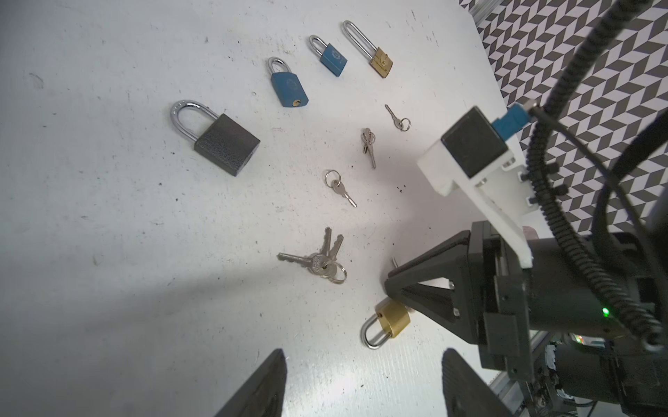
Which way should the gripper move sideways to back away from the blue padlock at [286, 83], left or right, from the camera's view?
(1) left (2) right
2
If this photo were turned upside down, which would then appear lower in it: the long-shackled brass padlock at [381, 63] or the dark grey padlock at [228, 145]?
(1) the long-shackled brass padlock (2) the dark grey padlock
1
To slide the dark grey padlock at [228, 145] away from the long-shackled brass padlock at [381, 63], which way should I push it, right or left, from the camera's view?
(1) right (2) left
2
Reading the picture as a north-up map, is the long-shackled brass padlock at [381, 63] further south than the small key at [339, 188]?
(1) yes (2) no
2
